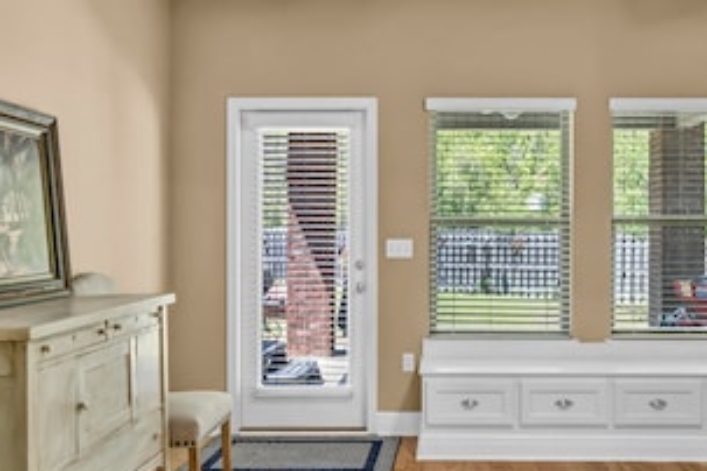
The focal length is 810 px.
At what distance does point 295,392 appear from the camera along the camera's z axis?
5.05 m

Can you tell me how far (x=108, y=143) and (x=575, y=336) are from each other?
9.31 feet

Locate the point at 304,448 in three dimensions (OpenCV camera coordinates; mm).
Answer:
(-263, 1204, 4674)

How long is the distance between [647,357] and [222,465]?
2477mm

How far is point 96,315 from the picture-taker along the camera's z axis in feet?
9.11

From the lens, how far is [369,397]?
196 inches

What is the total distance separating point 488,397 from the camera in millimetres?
4431

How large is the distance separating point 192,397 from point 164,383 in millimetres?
329

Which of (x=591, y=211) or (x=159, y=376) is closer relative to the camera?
(x=159, y=376)

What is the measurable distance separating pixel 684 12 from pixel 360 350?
284 centimetres

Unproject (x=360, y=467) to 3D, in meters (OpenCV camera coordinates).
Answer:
(0.05, 1.21, 4.29)

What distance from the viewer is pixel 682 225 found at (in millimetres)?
4741

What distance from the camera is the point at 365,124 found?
494cm

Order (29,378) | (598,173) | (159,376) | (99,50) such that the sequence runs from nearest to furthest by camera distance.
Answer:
(29,378)
(159,376)
(99,50)
(598,173)

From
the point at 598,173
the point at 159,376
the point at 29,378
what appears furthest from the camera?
the point at 598,173

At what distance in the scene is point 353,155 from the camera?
16.3 feet

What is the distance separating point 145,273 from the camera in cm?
469

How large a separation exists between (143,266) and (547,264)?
2.34 m

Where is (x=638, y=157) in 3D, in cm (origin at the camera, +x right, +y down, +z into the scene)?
(173, -47, 477)

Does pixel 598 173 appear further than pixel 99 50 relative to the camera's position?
Yes

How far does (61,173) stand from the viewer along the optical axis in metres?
3.63

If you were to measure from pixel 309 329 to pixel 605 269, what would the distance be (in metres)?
1.84

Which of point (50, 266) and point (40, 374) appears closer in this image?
point (40, 374)
